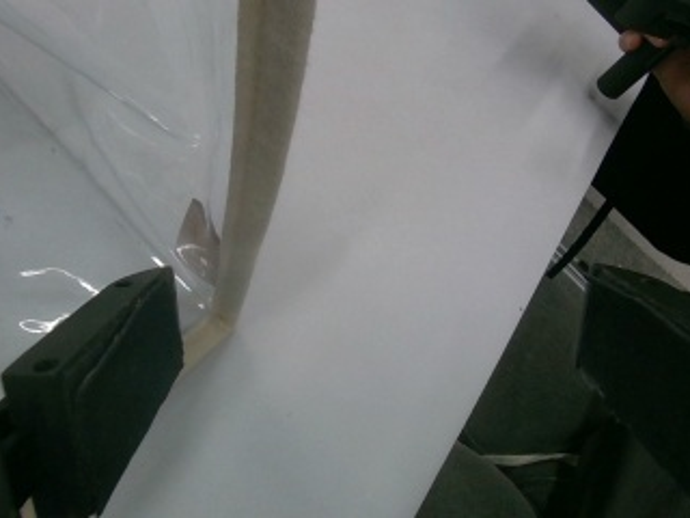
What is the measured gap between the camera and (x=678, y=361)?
7.0cm

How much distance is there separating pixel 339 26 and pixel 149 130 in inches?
6.08

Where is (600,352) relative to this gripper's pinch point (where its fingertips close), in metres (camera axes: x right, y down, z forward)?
(0.041, 0.010, -0.026)

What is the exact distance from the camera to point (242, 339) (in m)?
0.185

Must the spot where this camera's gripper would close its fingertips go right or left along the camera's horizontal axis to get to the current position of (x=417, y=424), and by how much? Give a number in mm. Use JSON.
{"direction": "right", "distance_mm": 25}

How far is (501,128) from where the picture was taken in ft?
1.089

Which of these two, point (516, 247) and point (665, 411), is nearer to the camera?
point (665, 411)

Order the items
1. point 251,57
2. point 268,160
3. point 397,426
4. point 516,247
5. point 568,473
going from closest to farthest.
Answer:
point 251,57 → point 268,160 → point 397,426 → point 516,247 → point 568,473

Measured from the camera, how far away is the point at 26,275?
157 millimetres

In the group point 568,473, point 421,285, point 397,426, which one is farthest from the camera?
point 568,473

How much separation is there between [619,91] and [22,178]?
0.438 meters

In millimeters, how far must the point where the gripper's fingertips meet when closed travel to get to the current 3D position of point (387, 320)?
109

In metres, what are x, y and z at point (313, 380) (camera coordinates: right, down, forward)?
(-0.013, 0.050, 0.191)

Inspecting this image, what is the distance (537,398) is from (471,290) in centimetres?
23.7

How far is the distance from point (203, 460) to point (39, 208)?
0.109 metres

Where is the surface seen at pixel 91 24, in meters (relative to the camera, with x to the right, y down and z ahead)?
(-0.119, -0.110, 0.215)

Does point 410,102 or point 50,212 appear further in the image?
point 410,102

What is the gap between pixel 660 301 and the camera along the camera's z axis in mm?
77

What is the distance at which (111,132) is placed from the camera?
0.197m

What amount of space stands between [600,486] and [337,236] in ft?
0.881

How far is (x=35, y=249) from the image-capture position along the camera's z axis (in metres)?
0.161

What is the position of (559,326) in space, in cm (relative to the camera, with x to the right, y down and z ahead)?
(20.3, 6.4, 44.7)

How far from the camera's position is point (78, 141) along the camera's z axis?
0.189 meters

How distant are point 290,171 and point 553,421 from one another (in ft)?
1.141

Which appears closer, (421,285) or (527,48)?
(421,285)

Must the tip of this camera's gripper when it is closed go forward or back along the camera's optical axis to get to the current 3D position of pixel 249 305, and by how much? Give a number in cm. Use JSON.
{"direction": "forward", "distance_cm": 7.8}

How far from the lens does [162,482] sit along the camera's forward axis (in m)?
0.152
